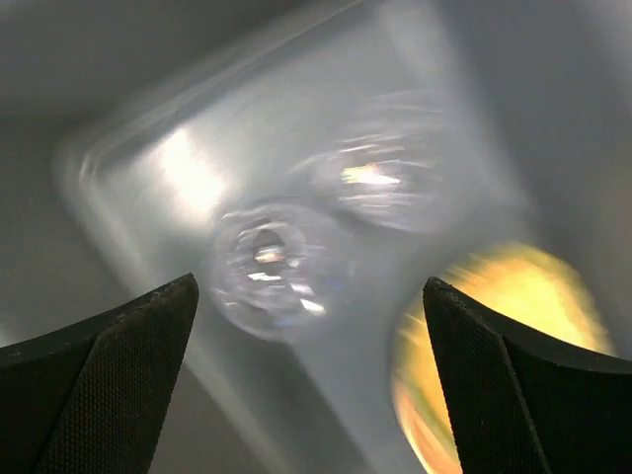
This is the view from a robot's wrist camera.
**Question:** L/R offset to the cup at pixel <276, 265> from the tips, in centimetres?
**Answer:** left by 3.7

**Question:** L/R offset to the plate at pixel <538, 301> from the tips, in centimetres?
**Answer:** right by 20.6

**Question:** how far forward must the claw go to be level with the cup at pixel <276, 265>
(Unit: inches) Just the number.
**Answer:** 4.6

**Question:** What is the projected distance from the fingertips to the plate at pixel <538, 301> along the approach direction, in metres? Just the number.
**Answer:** 0.104

